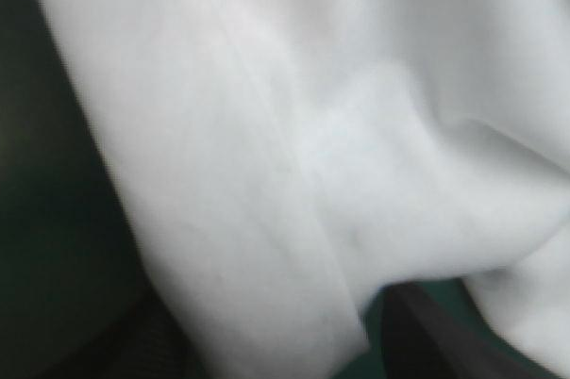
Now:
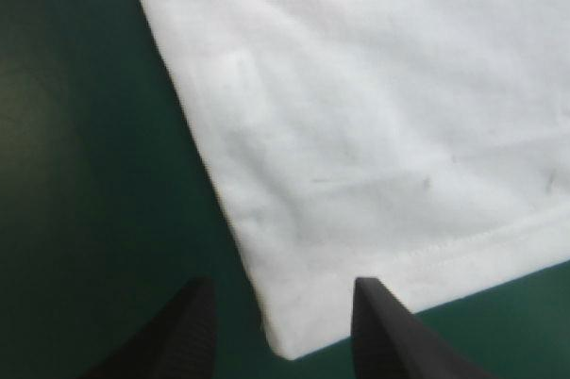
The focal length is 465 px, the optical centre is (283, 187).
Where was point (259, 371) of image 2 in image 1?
out of view
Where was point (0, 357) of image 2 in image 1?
out of view
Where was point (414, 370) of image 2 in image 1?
on the gripper
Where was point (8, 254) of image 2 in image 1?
out of view
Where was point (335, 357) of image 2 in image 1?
out of view
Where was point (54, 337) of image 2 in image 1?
out of view
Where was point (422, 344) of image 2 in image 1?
on the gripper
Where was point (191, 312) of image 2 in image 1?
on the gripper
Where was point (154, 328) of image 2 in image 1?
on the gripper
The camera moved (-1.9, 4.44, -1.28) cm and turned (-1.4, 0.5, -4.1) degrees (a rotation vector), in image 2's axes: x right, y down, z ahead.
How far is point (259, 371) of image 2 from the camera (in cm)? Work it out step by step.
Match in image 1: out of view, so can't triangulate
Depth: about 18.5 cm
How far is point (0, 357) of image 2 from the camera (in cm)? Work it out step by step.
Match in image 1: out of view, so can't triangulate
Depth: about 16.2 cm
